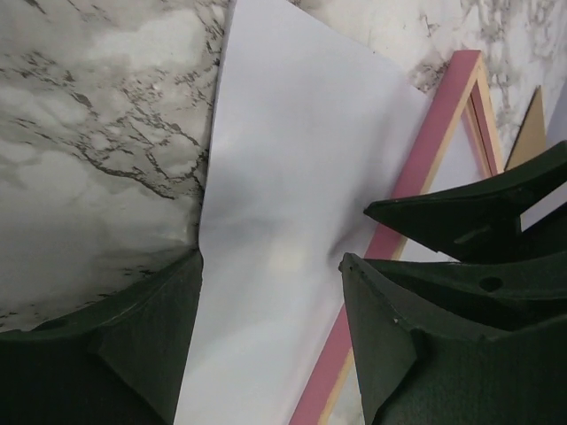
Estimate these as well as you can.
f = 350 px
(1) I'm trying to figure out if the point at 5,209 or the point at 190,200 is closer to the camera. Which?
A. the point at 190,200
B. the point at 5,209
Solution: B. the point at 5,209
(2) I'm trying to figure out if the point at 92,286 or the point at 427,304 is closer to the camera. Which?
A. the point at 427,304
B. the point at 92,286
Solution: A. the point at 427,304
(3) I'm trying to figure out if the point at 97,51 or the point at 442,315 is closer to the camera. Which?
A. the point at 97,51
B. the point at 442,315
Solution: B. the point at 442,315
